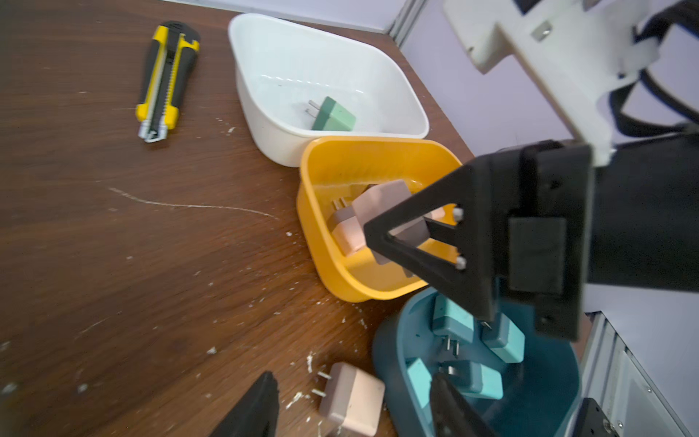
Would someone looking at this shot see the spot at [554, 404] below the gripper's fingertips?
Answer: Yes.
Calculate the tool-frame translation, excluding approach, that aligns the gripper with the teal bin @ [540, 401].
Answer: It's 21.3cm right and 18.7cm down in the gripper's frame.
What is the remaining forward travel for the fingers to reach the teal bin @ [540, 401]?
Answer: About 10.4cm.
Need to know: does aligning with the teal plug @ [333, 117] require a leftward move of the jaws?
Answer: yes
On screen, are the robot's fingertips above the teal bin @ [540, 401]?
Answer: Yes.
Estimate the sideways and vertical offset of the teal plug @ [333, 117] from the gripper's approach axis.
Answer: Move the gripper 2.0cm left and 7.5cm up.
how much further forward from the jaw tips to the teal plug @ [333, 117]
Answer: That'd be 27.5cm.
